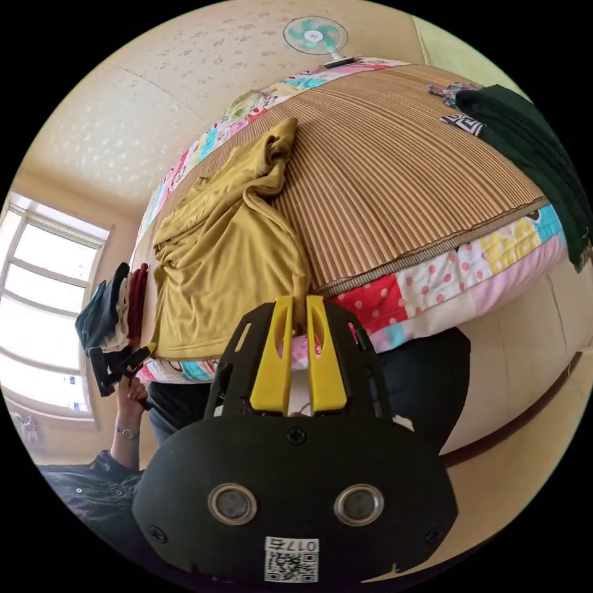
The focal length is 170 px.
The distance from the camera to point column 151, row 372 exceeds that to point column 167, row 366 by 10.0 cm.
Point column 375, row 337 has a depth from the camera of 20.4 cm.
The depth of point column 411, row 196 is 17.9 cm.
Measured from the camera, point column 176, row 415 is 49.0 cm away.
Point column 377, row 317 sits 19.6 cm from the camera.
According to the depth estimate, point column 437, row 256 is 16.3 cm from the camera.
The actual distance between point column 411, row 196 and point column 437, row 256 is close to 9.1 cm.
